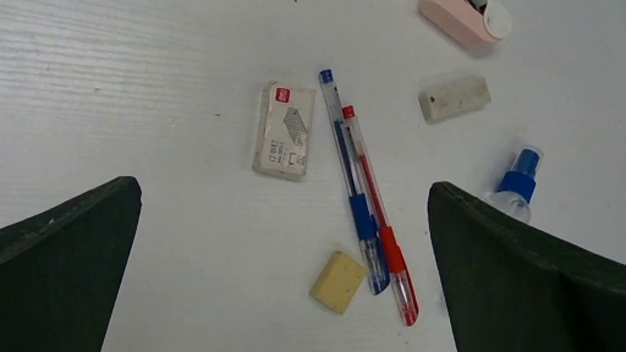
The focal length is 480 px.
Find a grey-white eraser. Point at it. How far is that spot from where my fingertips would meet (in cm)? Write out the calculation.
Where the fingertips would meet: at (280, 189), depth ≈ 14.9 cm
Grey-white eraser: at (454, 98), depth ≈ 34.0 cm
Ahead = object depth - fingertip depth = 34.0 - 14.9 = 19.1 cm
Right of the fingertips ≈ 11.6 cm
Down from the fingertips ≈ -4.3 cm
Straight-line distance = sqrt(ahead^2 + right^2 + down^2) = sqrt(19.1^2 + 11.6^2 + (-4.3)^2) = 22.8 cm
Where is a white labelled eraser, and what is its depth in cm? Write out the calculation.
Position in the image: (285, 132)
Edge pixels: (277, 176), (291, 86)
Apparent size = sqrt((291 - 277)^2 + (176 - 86)^2) = 91 px
Real size ≈ 5.6 cm
Distance from the camera = focal length * real size / apparent size = 480 * 5.6 / 91 = 29.5 cm
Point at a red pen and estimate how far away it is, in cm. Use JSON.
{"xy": [382, 232], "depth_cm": 31.2}
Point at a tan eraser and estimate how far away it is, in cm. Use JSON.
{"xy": [336, 280], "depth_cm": 29.2}
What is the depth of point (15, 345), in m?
0.086
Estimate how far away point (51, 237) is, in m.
0.099
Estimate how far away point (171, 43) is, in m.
0.286
